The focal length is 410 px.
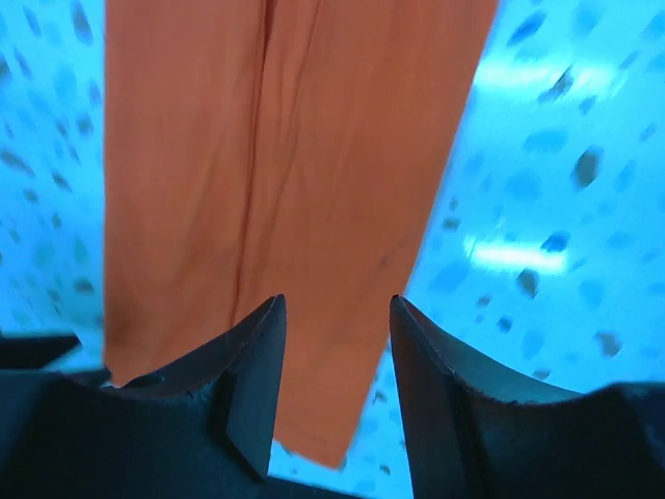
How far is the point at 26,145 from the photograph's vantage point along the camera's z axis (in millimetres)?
288

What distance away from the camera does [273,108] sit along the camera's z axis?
9.64 inches

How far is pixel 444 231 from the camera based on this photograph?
24.8cm

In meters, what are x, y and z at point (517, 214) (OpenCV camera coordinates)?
(0.103, -0.024, 0.236)

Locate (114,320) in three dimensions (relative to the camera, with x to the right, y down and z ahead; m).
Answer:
(-0.177, 0.051, 0.317)

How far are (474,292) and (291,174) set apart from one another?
136 mm

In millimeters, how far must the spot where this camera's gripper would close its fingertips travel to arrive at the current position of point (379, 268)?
115

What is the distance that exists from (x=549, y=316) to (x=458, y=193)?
0.10 meters

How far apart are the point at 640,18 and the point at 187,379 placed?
25.4 centimetres

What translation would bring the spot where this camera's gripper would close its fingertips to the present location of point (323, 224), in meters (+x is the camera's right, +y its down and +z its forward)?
(-0.009, -0.038, 0.110)

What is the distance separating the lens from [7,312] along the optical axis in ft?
1.12

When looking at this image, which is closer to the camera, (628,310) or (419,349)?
(419,349)

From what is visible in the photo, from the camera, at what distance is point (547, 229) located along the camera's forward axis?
23.5cm

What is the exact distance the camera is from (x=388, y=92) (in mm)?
222

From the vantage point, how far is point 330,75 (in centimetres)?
22.5

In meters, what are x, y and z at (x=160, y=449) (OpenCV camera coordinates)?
(-0.024, 0.026, 0.054)

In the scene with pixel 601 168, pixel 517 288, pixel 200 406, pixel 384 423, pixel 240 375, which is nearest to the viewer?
pixel 200 406

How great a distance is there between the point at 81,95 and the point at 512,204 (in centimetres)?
28.4

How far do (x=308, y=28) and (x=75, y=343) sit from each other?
0.25m

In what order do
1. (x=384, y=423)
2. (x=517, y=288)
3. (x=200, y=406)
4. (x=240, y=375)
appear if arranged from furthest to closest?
(x=384, y=423) → (x=517, y=288) → (x=240, y=375) → (x=200, y=406)

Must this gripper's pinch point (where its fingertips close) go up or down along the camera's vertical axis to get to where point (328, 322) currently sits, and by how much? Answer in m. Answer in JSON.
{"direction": "down", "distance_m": 0.028}

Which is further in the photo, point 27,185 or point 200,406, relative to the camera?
point 27,185

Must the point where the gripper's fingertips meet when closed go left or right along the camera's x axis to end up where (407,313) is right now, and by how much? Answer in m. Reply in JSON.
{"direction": "right", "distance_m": 0.022}

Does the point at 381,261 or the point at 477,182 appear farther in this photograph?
the point at 381,261

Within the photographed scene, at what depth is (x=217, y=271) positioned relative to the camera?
0.941 ft

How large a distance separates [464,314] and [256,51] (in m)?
0.20

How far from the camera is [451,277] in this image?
0.26 m
